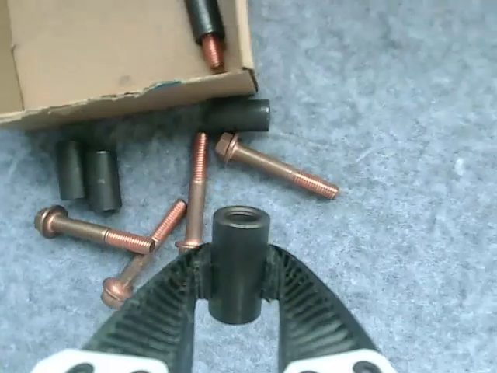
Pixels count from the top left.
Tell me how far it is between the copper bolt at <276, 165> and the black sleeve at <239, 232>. 10.5 centimetres
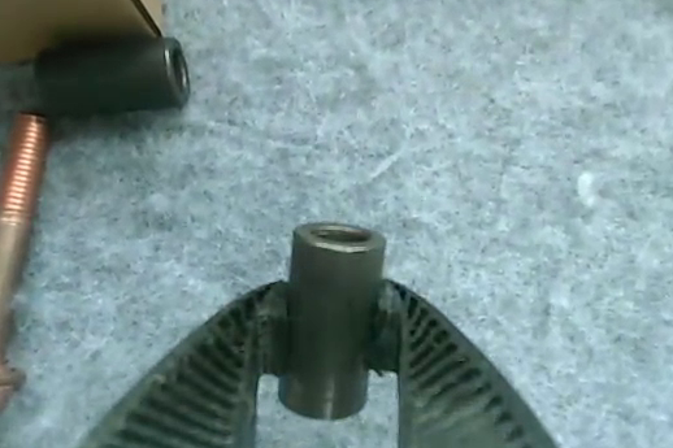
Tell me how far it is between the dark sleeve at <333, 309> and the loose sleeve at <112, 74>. 8.5 centimetres
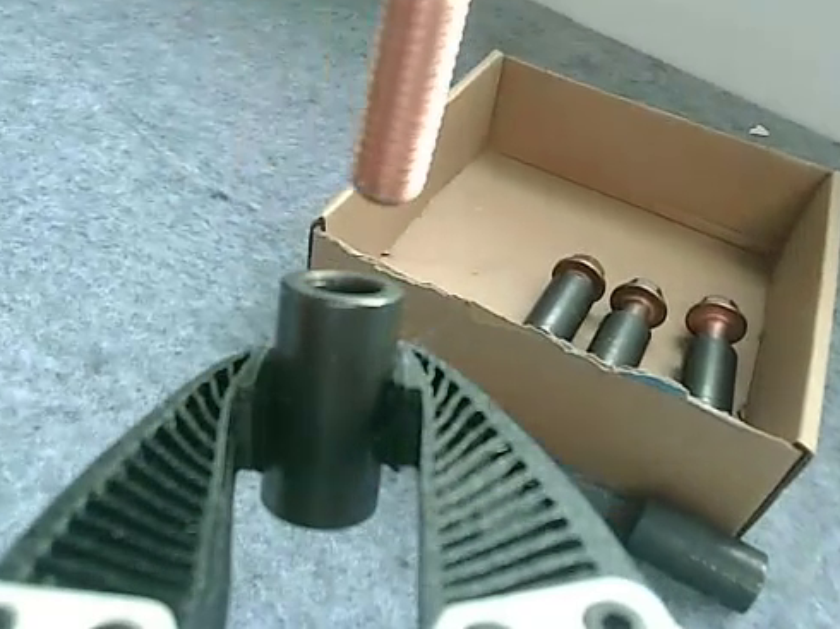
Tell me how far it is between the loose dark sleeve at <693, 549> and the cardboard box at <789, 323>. 9.5 centimetres
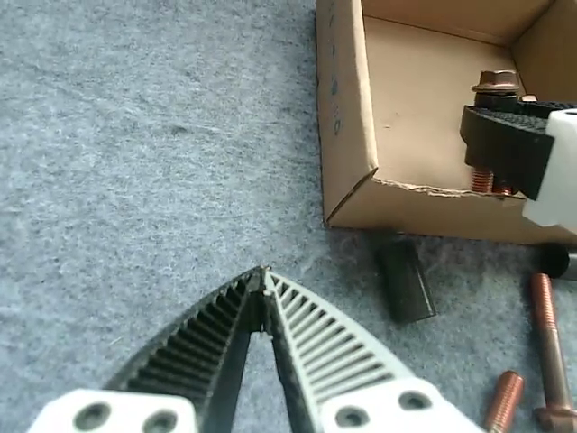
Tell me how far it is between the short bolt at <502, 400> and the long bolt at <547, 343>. 3.9 centimetres
